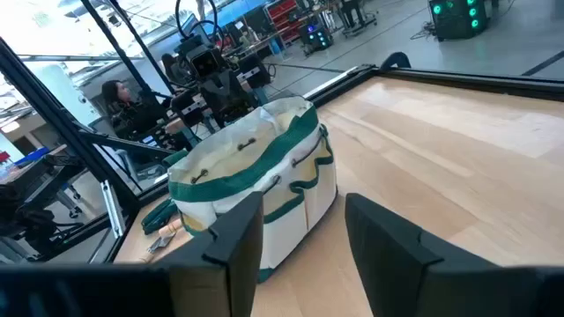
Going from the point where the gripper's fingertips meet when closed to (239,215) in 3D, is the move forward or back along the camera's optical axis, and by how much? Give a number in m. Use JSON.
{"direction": "back", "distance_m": 0.026}

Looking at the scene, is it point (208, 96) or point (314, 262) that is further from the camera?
point (208, 96)

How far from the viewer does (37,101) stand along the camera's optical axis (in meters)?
0.615

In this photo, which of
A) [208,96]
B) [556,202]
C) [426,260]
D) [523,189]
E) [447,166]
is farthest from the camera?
[208,96]

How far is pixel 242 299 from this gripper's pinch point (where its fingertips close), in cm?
4.5

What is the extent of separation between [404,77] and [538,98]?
28.7 centimetres

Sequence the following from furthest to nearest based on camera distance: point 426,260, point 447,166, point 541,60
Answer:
point 541,60 → point 447,166 → point 426,260

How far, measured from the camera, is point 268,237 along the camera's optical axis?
0.985 feet

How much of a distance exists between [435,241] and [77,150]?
0.784 m

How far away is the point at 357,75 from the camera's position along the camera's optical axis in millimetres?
767

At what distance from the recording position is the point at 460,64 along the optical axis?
2.581 meters

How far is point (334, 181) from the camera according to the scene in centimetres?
35.8

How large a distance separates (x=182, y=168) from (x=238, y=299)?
1.051 ft

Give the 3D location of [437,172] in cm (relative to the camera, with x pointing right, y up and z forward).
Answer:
(18.6, -1.8, 33.7)

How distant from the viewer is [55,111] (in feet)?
2.069

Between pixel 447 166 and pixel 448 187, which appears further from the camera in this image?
pixel 447 166

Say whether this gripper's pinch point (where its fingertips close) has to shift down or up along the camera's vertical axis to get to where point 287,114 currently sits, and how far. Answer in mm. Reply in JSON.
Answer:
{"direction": "up", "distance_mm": 70}

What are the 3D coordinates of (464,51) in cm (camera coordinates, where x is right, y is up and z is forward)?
(180.7, 103.0, 277.9)

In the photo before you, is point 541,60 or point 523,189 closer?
point 523,189

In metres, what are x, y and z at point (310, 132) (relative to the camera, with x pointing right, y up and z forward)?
(0.032, 0.025, 0.302)

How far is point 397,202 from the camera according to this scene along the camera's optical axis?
0.329 metres

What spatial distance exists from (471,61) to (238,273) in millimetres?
3123

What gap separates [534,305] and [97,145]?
81.0 cm

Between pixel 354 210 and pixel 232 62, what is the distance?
0.525 metres

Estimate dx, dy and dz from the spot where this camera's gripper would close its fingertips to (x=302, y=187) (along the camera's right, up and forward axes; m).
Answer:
(0.013, -0.014, 0.197)

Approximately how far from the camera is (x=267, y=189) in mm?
289

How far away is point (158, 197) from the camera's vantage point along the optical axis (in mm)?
745
